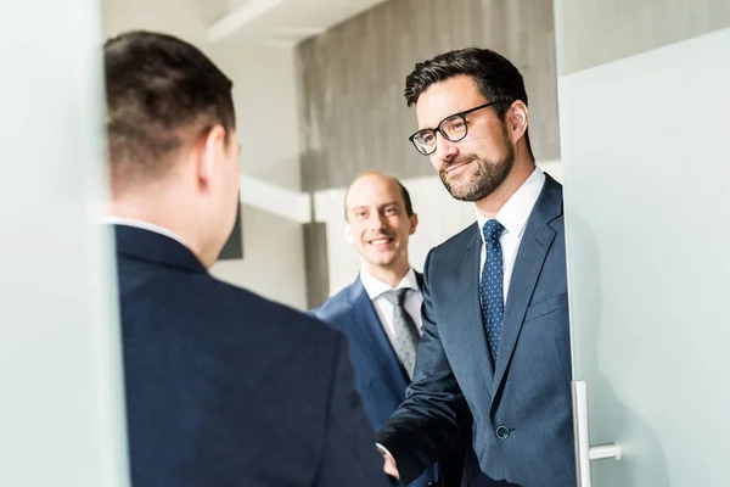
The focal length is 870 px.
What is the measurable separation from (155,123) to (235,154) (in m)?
0.15

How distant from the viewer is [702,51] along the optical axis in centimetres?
186

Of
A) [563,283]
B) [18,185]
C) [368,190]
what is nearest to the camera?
[18,185]

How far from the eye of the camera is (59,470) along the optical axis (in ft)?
3.96

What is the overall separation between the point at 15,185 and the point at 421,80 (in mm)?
786

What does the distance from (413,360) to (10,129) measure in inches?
32.4

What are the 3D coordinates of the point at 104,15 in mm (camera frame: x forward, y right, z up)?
(1231, -371, 324)

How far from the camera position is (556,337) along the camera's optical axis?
183 centimetres

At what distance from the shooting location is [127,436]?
1231mm

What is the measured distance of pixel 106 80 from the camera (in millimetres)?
1219

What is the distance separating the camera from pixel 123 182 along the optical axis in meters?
1.22

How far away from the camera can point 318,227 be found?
1.49 meters

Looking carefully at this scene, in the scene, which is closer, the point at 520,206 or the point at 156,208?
the point at 156,208

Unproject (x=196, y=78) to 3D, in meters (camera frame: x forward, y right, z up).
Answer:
(1.29, -0.25, 0.25)

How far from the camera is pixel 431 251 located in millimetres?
1659

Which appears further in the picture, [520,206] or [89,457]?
[520,206]

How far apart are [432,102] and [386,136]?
0.14 m

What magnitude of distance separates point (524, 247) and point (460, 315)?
0.66ft

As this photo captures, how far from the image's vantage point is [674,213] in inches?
74.0

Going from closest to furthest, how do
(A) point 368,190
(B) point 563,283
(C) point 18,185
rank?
(C) point 18,185, (A) point 368,190, (B) point 563,283

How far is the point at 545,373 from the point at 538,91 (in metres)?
0.58

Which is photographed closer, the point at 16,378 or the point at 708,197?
the point at 16,378

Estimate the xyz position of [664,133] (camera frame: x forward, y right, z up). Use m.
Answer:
(1.87, 0.65, 0.24)
